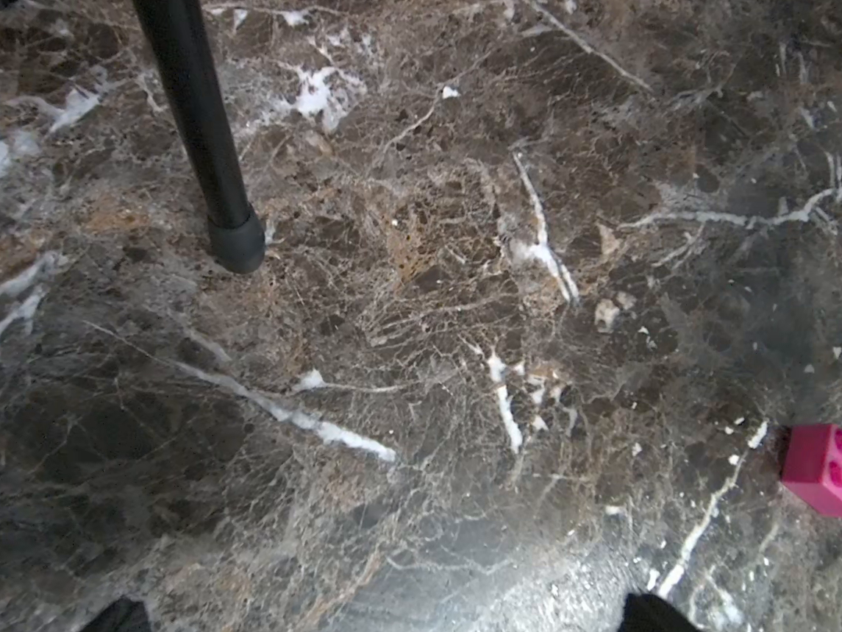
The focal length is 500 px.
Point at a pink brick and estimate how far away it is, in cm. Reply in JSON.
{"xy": [829, 471], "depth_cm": 23.5}
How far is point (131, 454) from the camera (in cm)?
16.1
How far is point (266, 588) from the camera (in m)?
0.166
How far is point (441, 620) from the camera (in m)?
0.182
